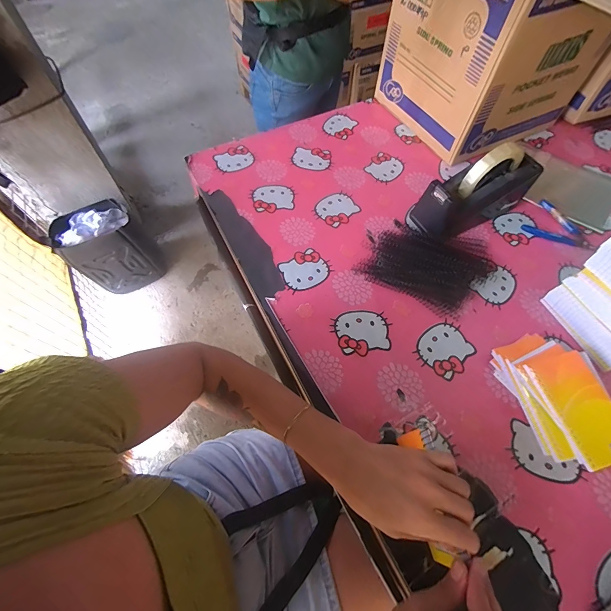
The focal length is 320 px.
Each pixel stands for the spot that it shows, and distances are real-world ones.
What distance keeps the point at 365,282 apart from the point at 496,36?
0.431 metres

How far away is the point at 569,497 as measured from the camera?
1.283ft

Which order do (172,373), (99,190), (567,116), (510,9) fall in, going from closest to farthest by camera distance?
(172,373) → (510,9) → (567,116) → (99,190)

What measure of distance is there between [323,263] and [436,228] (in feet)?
0.656

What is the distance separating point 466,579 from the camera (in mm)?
283

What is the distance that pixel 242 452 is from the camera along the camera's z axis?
55.7cm

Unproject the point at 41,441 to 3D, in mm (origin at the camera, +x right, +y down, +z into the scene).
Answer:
(-149, 77, 182)

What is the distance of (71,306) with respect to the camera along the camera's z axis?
3.953 feet

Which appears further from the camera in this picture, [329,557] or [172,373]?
[329,557]

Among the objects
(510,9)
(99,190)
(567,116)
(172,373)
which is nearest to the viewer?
(172,373)

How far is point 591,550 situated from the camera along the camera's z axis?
0.372 meters

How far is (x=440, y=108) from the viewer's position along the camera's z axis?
0.636 meters

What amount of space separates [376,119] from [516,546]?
818mm

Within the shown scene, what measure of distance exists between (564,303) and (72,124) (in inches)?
58.30

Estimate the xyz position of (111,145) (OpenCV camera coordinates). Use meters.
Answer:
(-1.285, -1.061, 2.130)

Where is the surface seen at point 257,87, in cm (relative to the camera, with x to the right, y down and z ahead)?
(-13.3, -60.0, 88.6)

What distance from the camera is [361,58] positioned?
181.6 cm

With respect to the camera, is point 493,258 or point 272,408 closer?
point 272,408

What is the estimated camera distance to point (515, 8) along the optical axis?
459 mm

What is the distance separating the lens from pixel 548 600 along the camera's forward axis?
0.349 metres

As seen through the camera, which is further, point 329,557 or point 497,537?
point 329,557

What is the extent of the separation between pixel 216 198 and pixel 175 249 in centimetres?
118.1

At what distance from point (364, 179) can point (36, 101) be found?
1112mm
